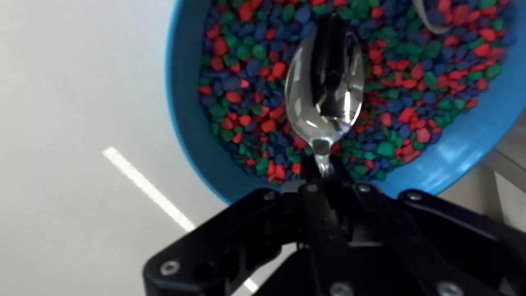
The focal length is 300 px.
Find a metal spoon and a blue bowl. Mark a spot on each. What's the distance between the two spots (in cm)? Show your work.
Metal spoon: at (326, 76), depth ≈ 14.6 cm
Blue bowl: at (475, 132), depth ≈ 16.7 cm
Gap across the image ≈ 9.1 cm
Depth gap = 16.7 − 14.6 = 2.1 cm
Distance = √(gap across the image² + depth gap²) = √(9.1² + 2.1²) = 9.3 cm
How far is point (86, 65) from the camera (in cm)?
16.9
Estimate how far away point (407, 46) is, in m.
0.15
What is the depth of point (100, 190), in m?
0.21
